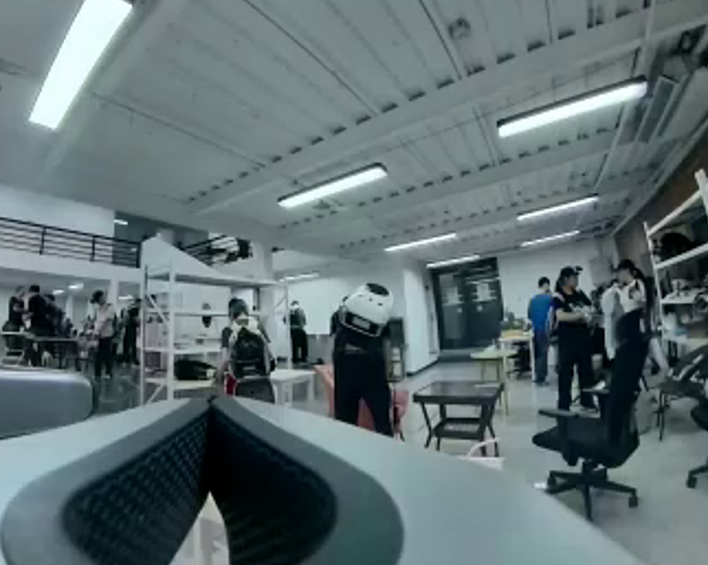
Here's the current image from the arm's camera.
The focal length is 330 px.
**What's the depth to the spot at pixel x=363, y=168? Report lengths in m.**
3.06m

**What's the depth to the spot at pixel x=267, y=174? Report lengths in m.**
3.34m

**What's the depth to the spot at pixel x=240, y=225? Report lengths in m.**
4.64m

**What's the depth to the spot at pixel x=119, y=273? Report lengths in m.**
4.58m

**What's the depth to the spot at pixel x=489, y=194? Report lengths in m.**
5.39m

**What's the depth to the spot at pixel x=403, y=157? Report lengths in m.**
3.74m

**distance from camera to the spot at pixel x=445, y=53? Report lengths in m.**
2.18m

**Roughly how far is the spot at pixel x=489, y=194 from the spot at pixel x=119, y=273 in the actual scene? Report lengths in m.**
6.14m

